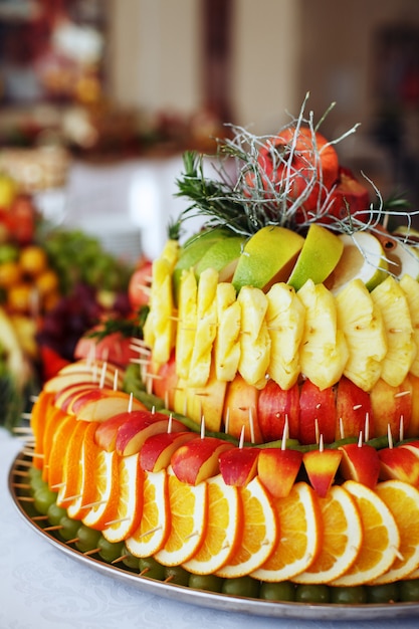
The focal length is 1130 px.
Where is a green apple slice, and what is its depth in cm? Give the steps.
Location: (267, 257)
Edges: (235, 288), (295, 232)
Apparent size = √((295 − 235)² + (288 − 232)²) = 82 px
Real size ≈ 6.5 cm
Distance = focal length × real size ÷ apparent size = 1130 × 6.5 ÷ 82 = 89.6 cm
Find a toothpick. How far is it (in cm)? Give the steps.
Location: (251, 425)
Edges: (250, 408), (252, 442)
Apparent size = √((252 − 250)² + (442 − 408)²) = 34 px
Real size ≈ 2.7 cm
Distance = focal length × real size ÷ apparent size = 1130 × 2.7 ÷ 34 = 89.7 cm
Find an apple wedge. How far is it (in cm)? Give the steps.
Location: (103, 404)
Edges: (72, 407), (141, 402)
Apparent size = √((141 − 72)² + (407 − 402)²) = 69 px
Real size ≈ 5.6 cm
Distance = focal length × real size ÷ apparent size = 1130 × 5.6 ÷ 69 = 91.7 cm
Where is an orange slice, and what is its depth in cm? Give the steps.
Location: (253, 532)
Edges: (243, 575), (258, 477)
Apparent size = √((258 − 243)² + (575 − 477)²) = 99 px
Real size ≈ 7.0 cm
Distance = focal length × real size ÷ apparent size = 1130 × 7.0 ÷ 99 = 79.9 cm
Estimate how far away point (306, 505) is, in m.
0.799
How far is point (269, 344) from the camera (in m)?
0.862
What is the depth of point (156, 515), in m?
0.828
